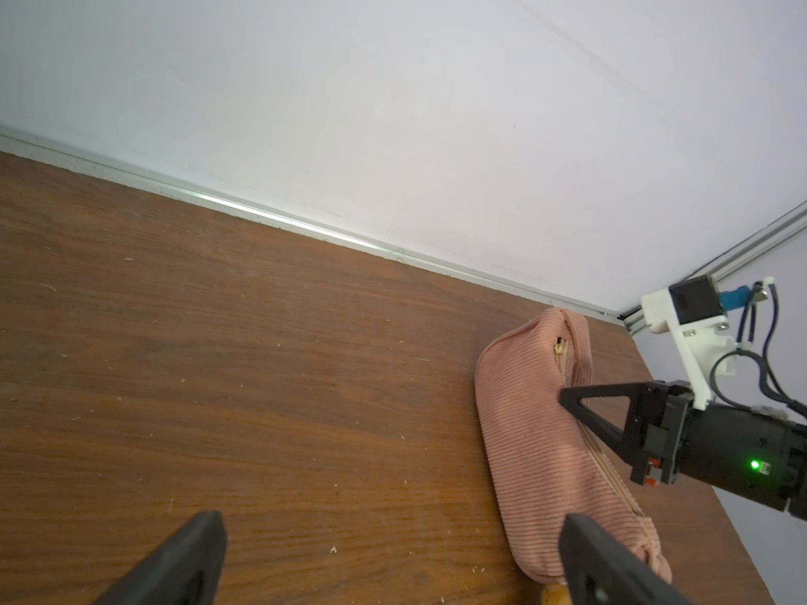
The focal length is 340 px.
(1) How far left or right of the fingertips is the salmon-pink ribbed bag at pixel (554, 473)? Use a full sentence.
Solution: To line the gripper up with the salmon-pink ribbed bag at pixel (554, 473), it needs to move 15.3 centimetres to the right.
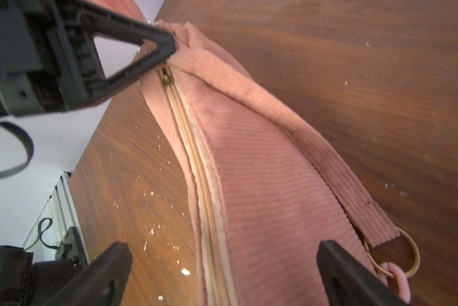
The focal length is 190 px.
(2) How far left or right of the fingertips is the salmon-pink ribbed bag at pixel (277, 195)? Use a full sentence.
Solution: To line the gripper up with the salmon-pink ribbed bag at pixel (277, 195), it needs to move 3.8 centimetres to the right.
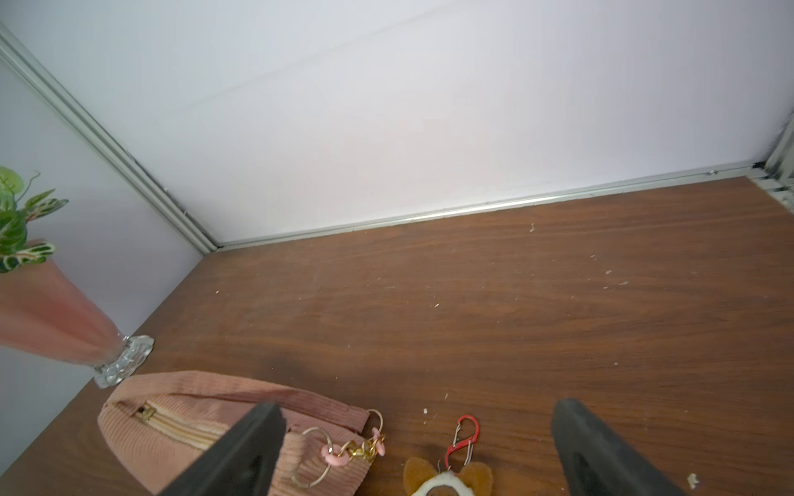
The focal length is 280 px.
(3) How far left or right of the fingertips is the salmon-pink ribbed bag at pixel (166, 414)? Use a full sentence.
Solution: To line the gripper up with the salmon-pink ribbed bag at pixel (166, 414), it needs to move 25.7 centimetres to the left.
